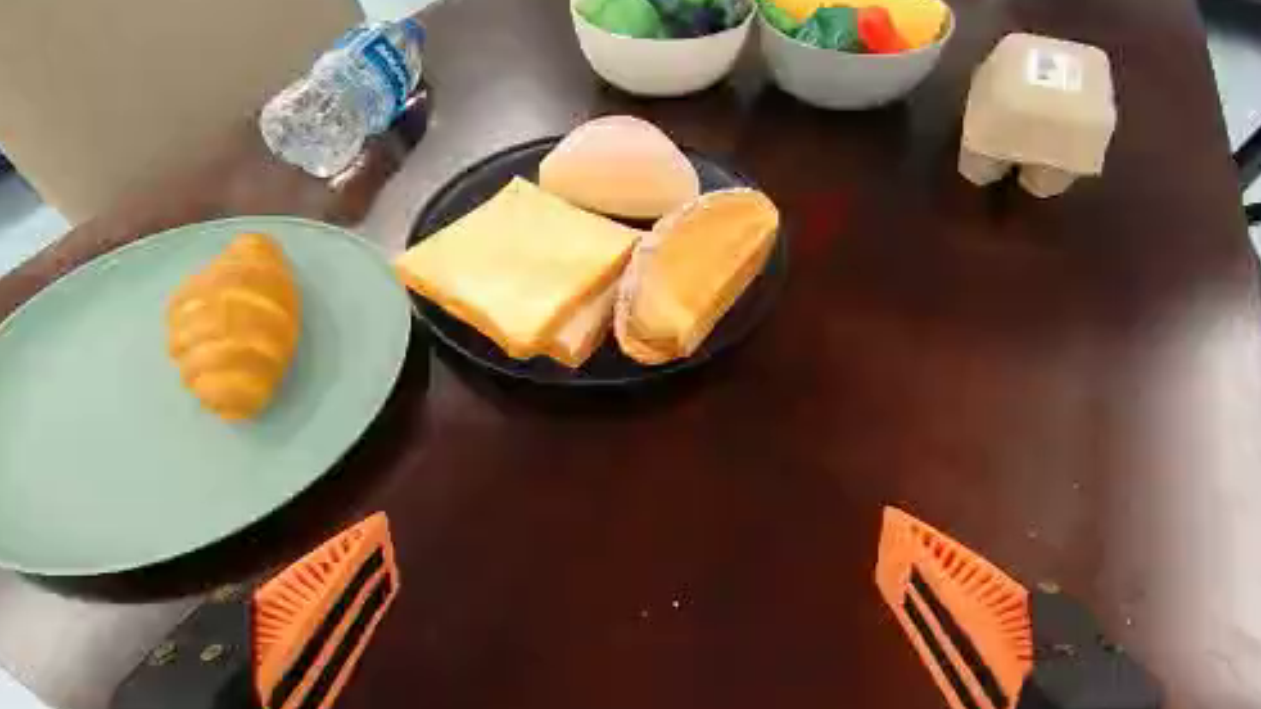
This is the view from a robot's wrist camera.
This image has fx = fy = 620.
- Looking at the picture, what's the actual width of the croissant seen at (232, 317)?
A: 3.3 inches
B: 2.0 inches
- A
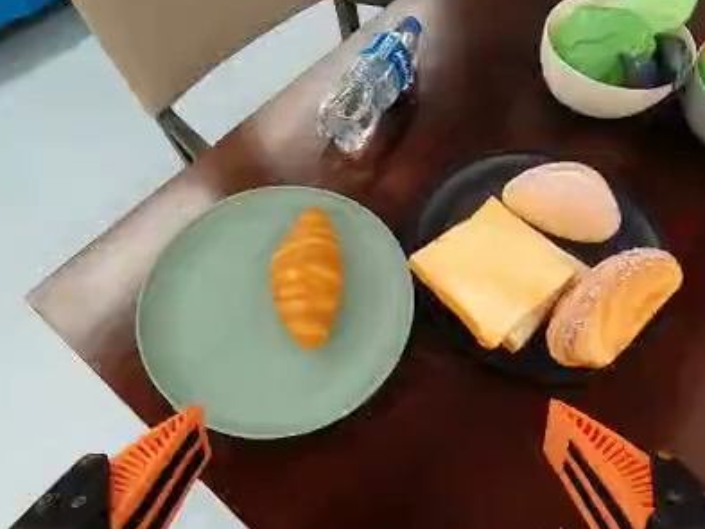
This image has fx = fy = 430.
- Looking at the picture, what's the actual width of the green plate seen at (217, 350)?
A: 14.3 inches
B: 20.7 inches
C: 9.9 inches
- C
